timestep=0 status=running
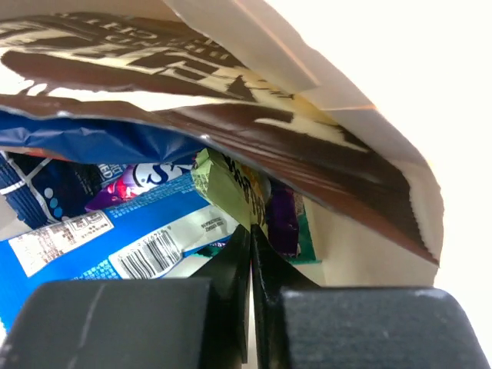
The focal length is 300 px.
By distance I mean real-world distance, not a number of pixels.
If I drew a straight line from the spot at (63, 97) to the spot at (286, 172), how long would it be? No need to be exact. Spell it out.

fifty-nine millimetres

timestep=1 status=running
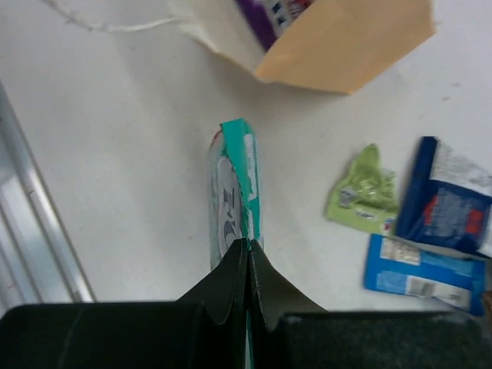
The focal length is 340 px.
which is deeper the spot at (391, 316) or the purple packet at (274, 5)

the purple packet at (274, 5)

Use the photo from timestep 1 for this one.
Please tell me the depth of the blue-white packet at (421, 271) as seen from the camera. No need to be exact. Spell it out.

three hundred seventy-eight millimetres

